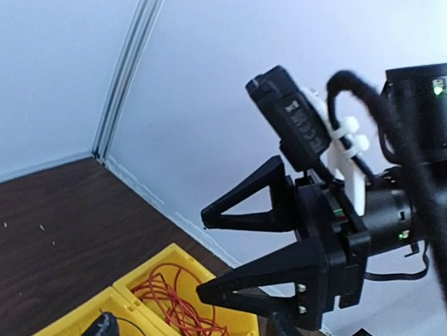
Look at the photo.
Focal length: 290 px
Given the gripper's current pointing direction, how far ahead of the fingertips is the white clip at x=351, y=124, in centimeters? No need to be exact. 7 centimeters.
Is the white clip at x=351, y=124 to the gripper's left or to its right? That's right.
